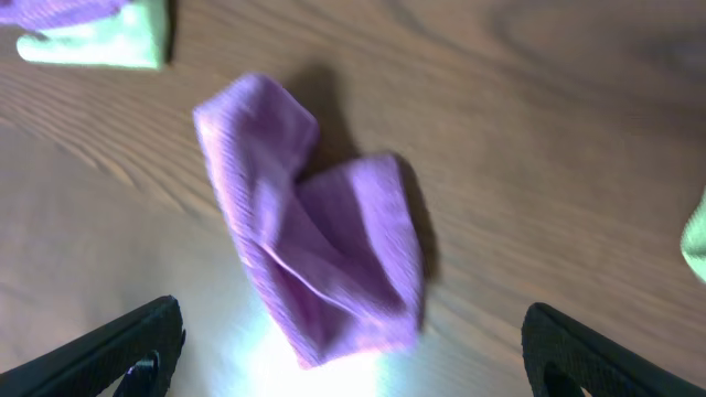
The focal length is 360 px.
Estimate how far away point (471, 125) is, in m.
0.276
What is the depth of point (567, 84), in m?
0.257
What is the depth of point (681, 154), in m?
0.233
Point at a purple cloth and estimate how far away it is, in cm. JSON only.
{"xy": [322, 231], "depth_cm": 29.8}
